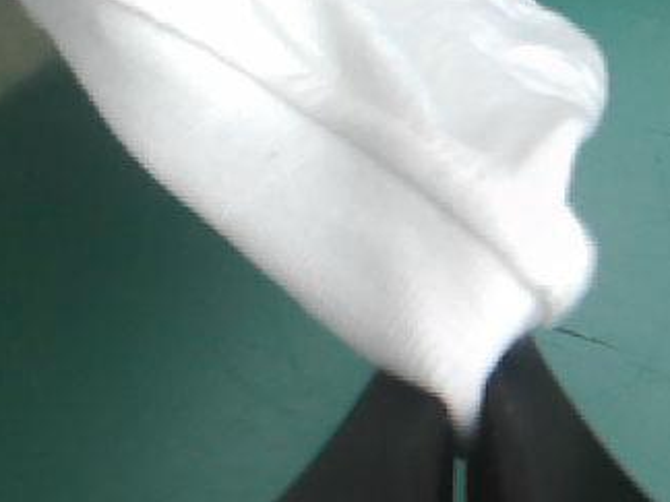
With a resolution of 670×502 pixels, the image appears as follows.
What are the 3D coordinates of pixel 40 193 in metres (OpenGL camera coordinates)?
(-0.099, 0.021, -0.362)

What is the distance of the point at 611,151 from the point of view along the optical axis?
13.67 inches

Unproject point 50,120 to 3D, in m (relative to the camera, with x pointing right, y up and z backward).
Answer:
(-0.097, 0.046, -0.364)

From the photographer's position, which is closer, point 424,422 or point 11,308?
point 424,422

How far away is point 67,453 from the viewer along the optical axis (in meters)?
0.349

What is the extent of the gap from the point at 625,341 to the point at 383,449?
0.265m

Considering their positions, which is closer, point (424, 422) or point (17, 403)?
point (424, 422)

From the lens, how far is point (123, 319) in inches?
13.92

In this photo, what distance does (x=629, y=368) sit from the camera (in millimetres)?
338

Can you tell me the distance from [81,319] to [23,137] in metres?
0.066

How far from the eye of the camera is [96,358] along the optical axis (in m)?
0.352

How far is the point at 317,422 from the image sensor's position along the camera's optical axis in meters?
0.344

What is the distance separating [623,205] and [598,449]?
0.267m

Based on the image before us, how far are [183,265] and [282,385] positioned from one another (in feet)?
0.172

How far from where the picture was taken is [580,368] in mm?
340

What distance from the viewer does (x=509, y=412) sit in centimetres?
9.7

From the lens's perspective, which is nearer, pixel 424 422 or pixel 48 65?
pixel 424 422

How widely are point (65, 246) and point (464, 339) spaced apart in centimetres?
26.9

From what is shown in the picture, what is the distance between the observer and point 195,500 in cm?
34.4

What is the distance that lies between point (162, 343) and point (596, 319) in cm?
14.4

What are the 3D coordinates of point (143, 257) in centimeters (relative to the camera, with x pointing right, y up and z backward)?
(-6.4, -0.1, -35.7)
